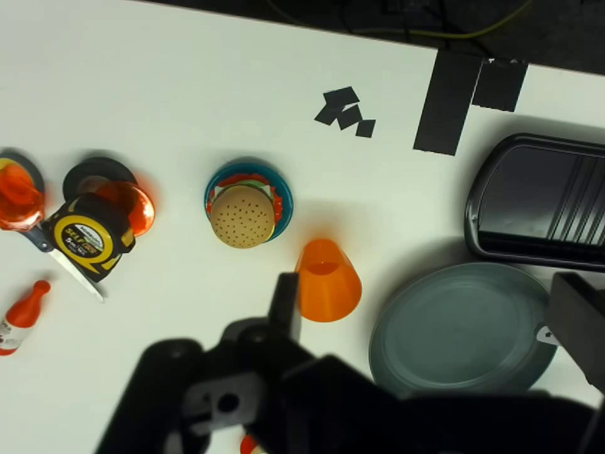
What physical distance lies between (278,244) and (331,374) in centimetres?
47.4

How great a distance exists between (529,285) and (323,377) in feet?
1.815

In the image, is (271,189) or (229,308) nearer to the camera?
(271,189)

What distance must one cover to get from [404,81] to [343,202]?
15.0 centimetres

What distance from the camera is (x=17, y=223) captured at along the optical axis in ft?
1.712

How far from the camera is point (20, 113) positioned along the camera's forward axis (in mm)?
501

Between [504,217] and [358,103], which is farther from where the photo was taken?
[504,217]

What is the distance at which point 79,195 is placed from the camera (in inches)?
20.03

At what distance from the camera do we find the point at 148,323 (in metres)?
0.616

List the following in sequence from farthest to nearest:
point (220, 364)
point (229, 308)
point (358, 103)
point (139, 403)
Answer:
1. point (229, 308)
2. point (358, 103)
3. point (220, 364)
4. point (139, 403)

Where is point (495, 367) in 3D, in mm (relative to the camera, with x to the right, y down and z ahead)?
(277, 202, 647)

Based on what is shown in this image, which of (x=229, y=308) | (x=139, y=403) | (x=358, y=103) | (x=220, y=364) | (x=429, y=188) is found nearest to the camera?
(x=139, y=403)

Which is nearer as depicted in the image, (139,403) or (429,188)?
(139,403)

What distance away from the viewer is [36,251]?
572mm

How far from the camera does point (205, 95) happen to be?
49.1 cm

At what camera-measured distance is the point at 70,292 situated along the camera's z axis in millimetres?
596

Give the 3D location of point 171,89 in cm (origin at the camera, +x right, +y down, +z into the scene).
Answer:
(-13.4, -14.2, 48.9)

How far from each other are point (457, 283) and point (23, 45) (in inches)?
21.43

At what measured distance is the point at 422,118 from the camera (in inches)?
19.64

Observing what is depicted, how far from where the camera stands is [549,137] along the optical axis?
18.95 inches

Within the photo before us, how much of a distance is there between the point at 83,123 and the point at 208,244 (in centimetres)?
18.6

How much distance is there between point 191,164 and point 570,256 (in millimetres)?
461

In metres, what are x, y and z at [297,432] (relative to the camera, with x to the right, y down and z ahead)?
(-0.001, 0.043, 0.097)
